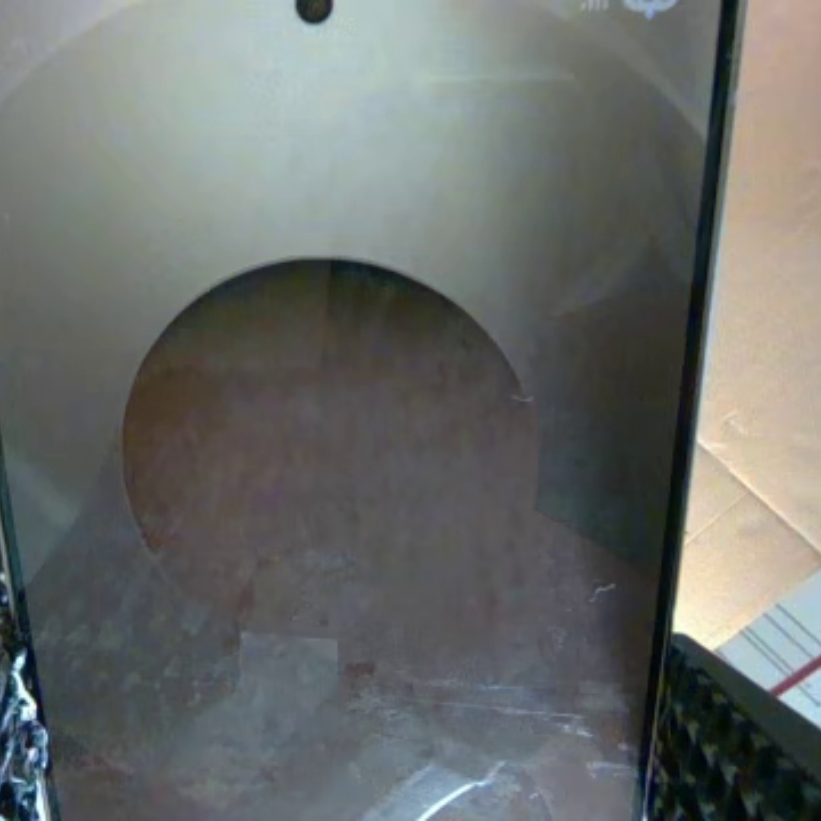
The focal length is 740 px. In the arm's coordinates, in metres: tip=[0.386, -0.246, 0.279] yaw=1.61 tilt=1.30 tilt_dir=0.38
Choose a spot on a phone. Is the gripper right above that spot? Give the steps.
Phone: pixel (334, 213)
Going straight down, the gripper lands at: (353, 673)
Offset right in the image: about 0.041 m (measured parallel to the ground, though from here the point appears left of the landing spot)
Offset up in the image: about 0.016 m
Image right, in the arm's axes = (cos(yaw), sin(yaw)) = (cos(1.61), sin(1.61)) = (-0.039, 0.999)
Image up, in the arm's axes = (-sin(yaw), cos(yaw)) = (-0.999, -0.039)
Move = offset right * image right + offset up * image up = 0.041 * (-0.039, 0.999) + 0.016 * (-0.999, -0.039) = (-0.018, 0.040) m
Goal = tip + move = (0.386, -0.246) + (-0.018, 0.040) = (0.368, -0.206) m
Distance to move = sqrt((-0.018)^2 + 0.040^2) = 0.044 m
Lined up (within 0.02 m)? 0.044 >= 0.02, so no
